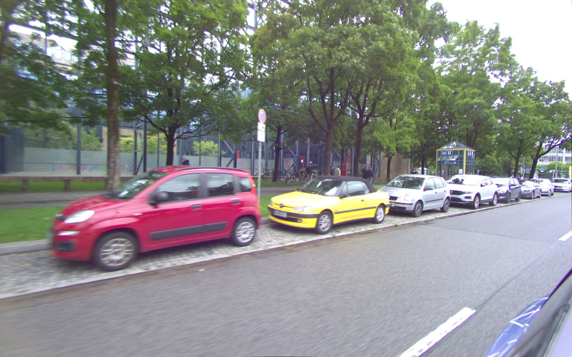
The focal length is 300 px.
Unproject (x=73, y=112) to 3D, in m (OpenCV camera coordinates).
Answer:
(-9.49, -2.73, 13.45)

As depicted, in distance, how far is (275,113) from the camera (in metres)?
17.5

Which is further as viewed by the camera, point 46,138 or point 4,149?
point 46,138

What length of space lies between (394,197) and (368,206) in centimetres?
246

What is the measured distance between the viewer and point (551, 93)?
31.3 meters

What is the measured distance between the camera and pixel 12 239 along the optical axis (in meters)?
5.19

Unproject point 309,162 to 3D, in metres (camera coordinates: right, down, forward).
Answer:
(3.38, -1.43, 35.92)

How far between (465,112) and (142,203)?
116ft

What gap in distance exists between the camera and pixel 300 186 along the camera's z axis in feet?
29.1

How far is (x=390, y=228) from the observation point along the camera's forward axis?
34.5 ft

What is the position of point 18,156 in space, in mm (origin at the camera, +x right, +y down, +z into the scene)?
(-17742, -1246, 19913)

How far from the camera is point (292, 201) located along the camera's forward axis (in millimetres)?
7257

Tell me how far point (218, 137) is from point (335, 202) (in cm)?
1810

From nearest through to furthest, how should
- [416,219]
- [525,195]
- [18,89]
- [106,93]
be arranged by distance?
[106,93] → [416,219] → [18,89] → [525,195]

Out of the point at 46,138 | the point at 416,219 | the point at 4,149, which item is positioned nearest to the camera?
the point at 416,219

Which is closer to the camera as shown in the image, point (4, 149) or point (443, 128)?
point (4, 149)

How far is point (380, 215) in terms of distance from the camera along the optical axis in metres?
8.89

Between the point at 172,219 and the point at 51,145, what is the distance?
27807 millimetres

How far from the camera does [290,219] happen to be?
23.7ft

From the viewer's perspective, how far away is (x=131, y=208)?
4528 millimetres

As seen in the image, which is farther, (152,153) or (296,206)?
(152,153)

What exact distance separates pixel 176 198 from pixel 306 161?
3073 cm

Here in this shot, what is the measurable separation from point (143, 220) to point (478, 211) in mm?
12575
